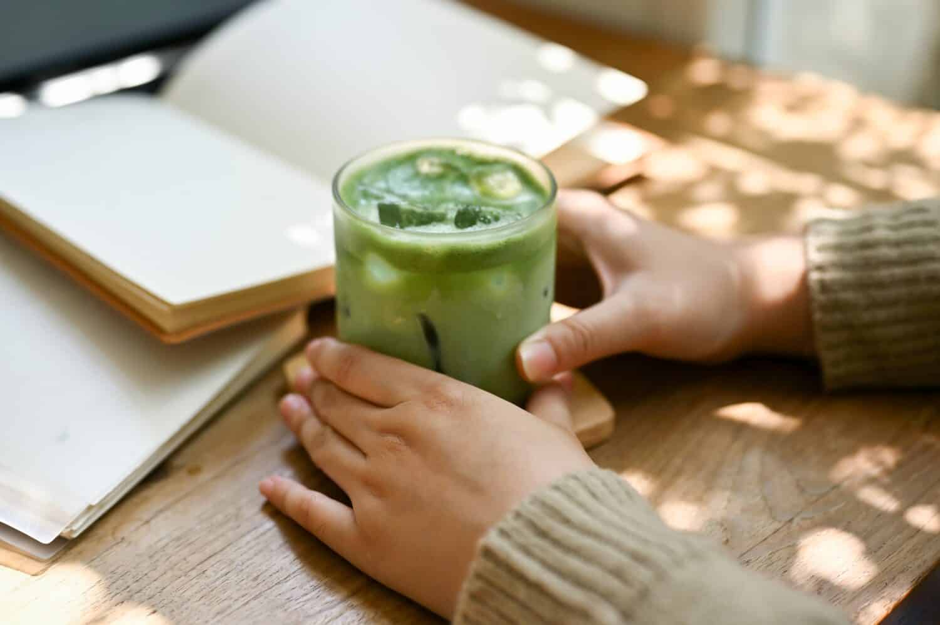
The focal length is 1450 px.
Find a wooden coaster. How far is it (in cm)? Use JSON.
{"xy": [583, 404], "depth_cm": 53.2}
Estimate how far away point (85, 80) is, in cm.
73.7
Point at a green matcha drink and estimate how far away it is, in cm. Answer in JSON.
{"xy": [445, 255], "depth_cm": 47.8}
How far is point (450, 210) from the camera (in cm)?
49.9
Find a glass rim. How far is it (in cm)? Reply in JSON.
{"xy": [443, 142], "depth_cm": 53.2}
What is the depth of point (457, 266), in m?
0.48
